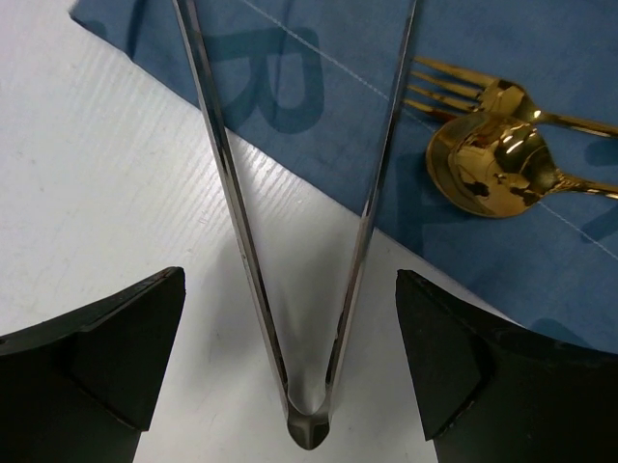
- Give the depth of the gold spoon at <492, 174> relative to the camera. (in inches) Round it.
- It's 6 in away.
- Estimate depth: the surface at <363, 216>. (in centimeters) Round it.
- Roughly 18 cm from the viewpoint.
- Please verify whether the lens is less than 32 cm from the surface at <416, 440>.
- Yes
